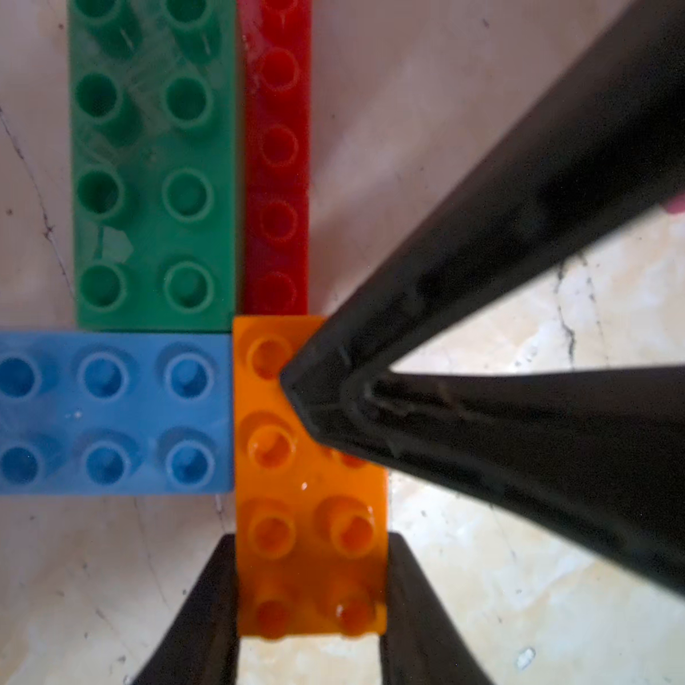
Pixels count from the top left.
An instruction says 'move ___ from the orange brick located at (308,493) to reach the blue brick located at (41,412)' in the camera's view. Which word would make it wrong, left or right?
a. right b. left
a
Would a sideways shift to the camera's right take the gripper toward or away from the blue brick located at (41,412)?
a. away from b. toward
a
